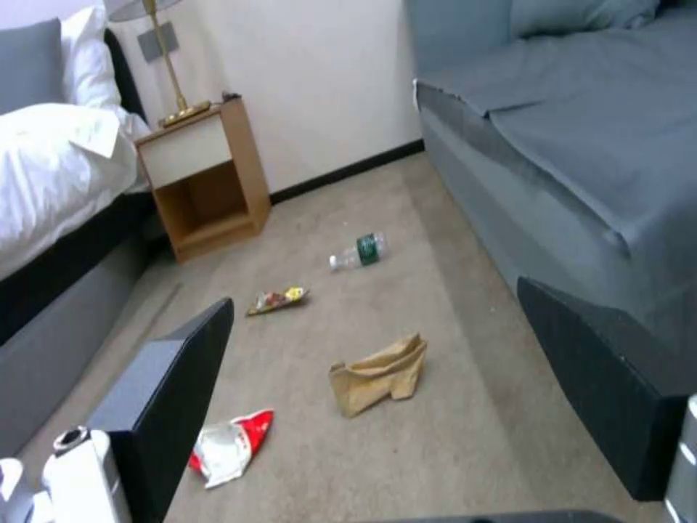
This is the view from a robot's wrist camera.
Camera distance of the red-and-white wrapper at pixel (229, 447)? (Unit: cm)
65.7 cm.

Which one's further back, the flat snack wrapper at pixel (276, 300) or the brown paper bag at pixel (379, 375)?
The flat snack wrapper.

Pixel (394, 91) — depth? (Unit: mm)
1722 mm.

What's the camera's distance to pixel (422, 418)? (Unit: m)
0.606 m.

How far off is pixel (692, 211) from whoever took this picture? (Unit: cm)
28.4 cm.

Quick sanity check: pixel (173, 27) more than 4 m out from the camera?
No.

